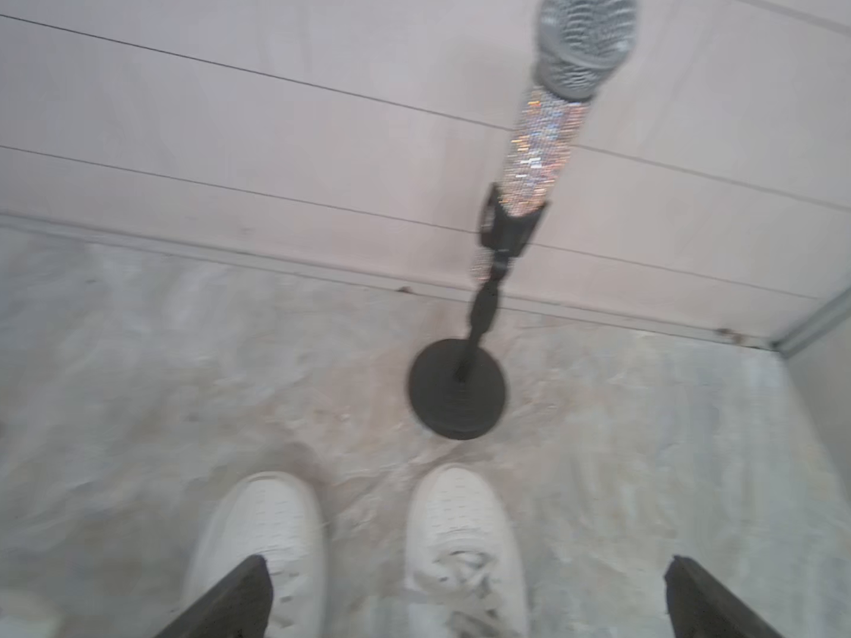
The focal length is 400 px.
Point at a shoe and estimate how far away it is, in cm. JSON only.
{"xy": [466, 596], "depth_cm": 29.7}
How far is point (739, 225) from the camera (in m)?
0.48
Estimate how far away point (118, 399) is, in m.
0.38
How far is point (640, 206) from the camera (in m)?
0.46
